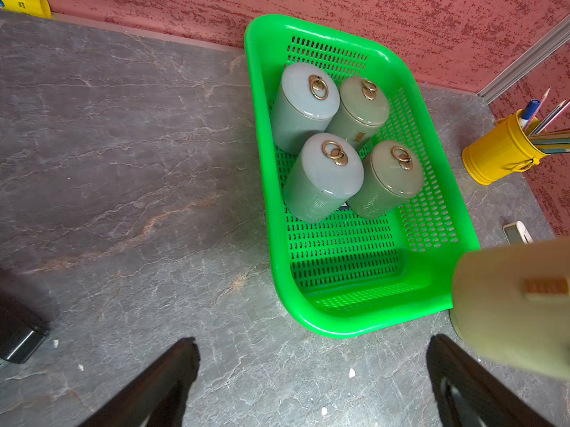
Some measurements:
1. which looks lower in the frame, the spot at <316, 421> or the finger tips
the spot at <316, 421>
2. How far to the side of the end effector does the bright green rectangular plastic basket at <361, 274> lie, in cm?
7.0 cm right
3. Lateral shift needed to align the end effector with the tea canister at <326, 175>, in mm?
15 mm right
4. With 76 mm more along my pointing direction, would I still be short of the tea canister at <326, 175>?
yes
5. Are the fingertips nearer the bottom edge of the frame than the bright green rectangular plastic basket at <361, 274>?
yes
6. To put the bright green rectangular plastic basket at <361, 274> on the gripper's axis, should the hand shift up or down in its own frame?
down
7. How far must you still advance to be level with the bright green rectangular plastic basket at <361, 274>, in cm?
20.1 cm
